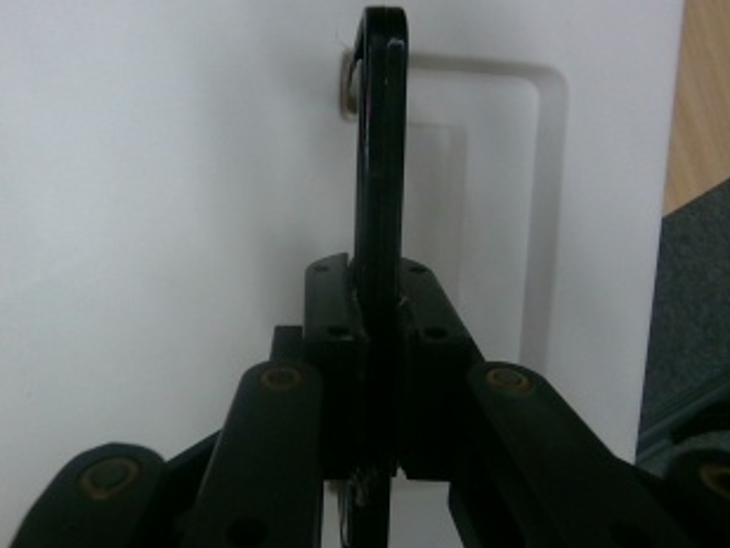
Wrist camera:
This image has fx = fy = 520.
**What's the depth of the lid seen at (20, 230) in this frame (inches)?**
roughly 6.6 inches

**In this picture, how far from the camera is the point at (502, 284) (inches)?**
roughly 8.4 inches

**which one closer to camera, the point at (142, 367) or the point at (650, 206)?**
the point at (142, 367)

